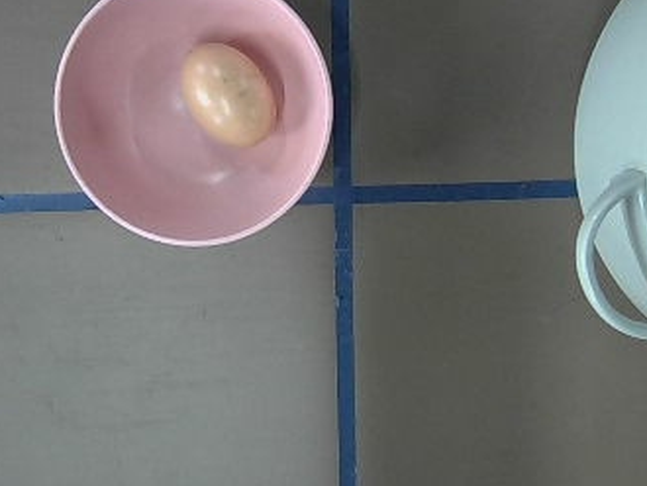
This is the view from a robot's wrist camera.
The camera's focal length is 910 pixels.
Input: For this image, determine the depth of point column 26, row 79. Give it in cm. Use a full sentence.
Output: The camera is separated from point column 26, row 79 by 48.7 cm.
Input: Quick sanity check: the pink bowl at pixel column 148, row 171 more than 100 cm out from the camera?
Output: No.
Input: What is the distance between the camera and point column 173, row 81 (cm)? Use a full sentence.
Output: The distance between the lens and point column 173, row 81 is 47.8 cm.
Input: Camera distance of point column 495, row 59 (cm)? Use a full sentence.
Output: From the lens, point column 495, row 59 is about 48.8 cm away.
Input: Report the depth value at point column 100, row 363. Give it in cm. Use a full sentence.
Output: From the viewpoint of this photo, point column 100, row 363 is 51.1 cm away.
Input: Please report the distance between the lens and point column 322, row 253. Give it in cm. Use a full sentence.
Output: From where the picture was taken, point column 322, row 253 is about 50.4 cm away.
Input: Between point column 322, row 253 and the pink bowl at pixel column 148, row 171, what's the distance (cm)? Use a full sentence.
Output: The straight-line distance between point column 322, row 253 and the pink bowl at pixel column 148, row 171 is 10.5 cm.
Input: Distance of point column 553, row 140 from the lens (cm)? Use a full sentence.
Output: In camera coordinates, point column 553, row 140 has a depth of 49.6 cm.
